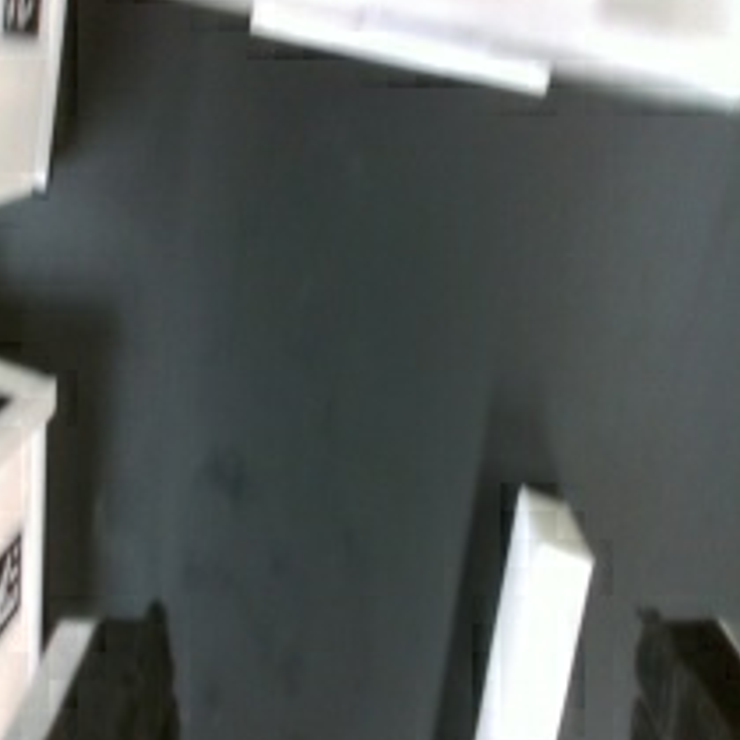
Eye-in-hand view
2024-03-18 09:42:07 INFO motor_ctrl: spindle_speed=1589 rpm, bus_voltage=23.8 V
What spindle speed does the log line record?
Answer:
The log line records a spindle speed of 1589 rpm.
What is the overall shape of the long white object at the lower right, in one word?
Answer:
Rectangular
What's the camera's distance to the spot at pixel <1, 505>? Tell me briefly.
Answer:
Estimated at 21.0 centimeters.
How far are pixel <428, 357> and pixel <177, 79> from each other? Answer in a sentence.
Answer:
It's about 11.7 centimeters.
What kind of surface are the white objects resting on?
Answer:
They are on a plain, dark grey, smooth-looking surface.
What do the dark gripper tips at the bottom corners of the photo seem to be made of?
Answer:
They seem to be made of a dark rubber or plastic.
How far is it from the spot at pixel <1, 505> over to pixel <142, 146>? Tell me briefly.
Answer:
About 9.4 centimeters.
